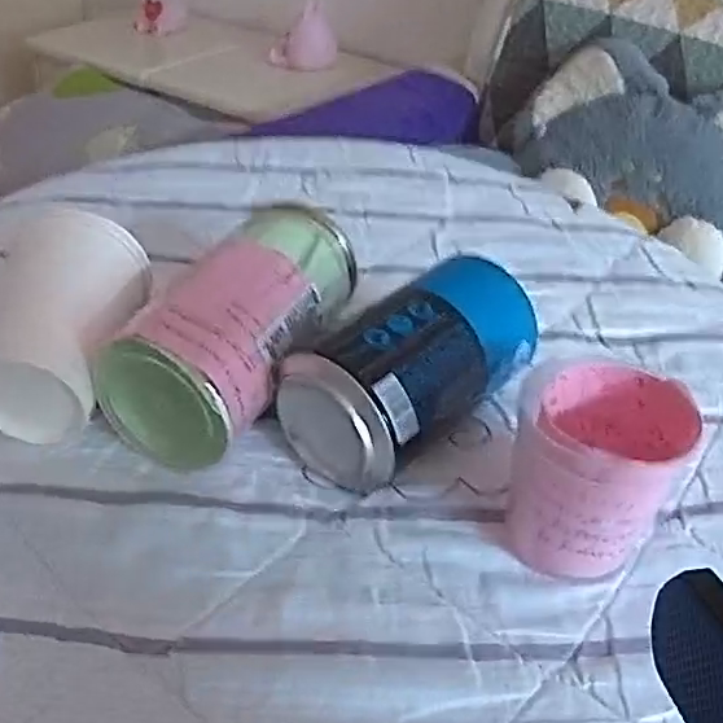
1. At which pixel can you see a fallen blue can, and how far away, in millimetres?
413,369, 314 millimeters
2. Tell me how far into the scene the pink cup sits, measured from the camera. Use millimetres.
256 millimeters.
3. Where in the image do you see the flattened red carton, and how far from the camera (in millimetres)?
The camera can't see the flattened red carton from here.
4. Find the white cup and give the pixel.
57,324
